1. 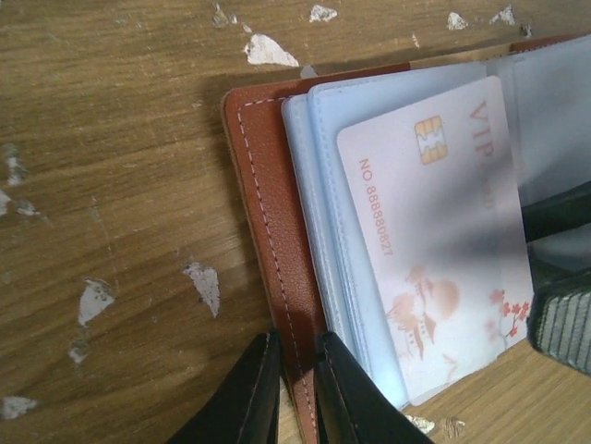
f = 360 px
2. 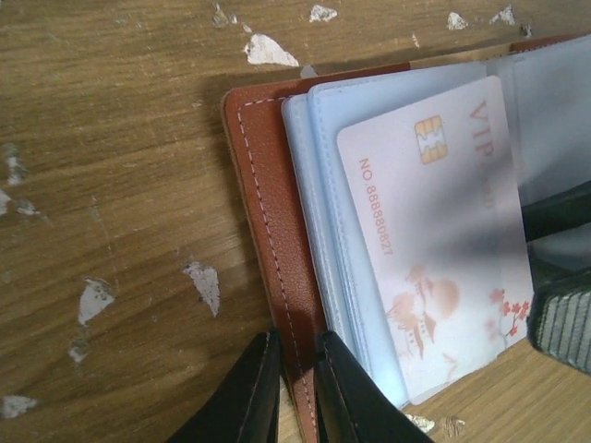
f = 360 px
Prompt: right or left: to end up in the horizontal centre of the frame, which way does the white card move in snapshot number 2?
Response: Left

